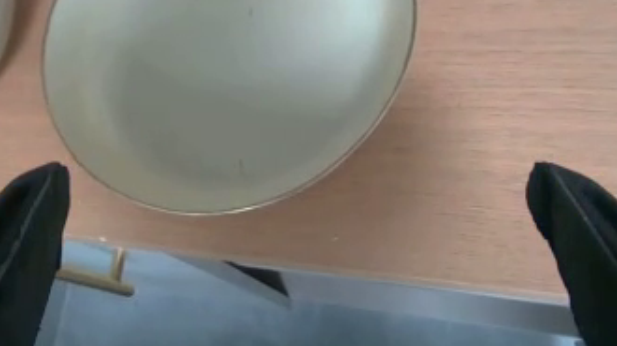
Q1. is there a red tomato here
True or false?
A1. False.

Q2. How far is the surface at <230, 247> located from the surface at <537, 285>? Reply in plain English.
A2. About 11.0 cm apart.

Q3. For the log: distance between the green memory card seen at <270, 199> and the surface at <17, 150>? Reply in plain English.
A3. I don't see any green memory card in this image.

